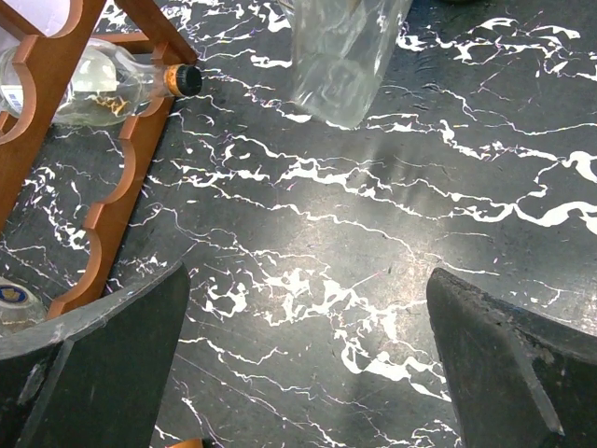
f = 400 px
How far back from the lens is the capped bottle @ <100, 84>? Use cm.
46.8 cm.
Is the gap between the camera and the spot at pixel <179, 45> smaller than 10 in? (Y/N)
N.
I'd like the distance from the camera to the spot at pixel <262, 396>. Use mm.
315 mm.
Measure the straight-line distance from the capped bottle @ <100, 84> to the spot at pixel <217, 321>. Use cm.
31.4 cm.
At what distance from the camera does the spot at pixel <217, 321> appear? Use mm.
349 mm.
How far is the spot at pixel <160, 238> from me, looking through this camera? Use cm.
40.0 cm.
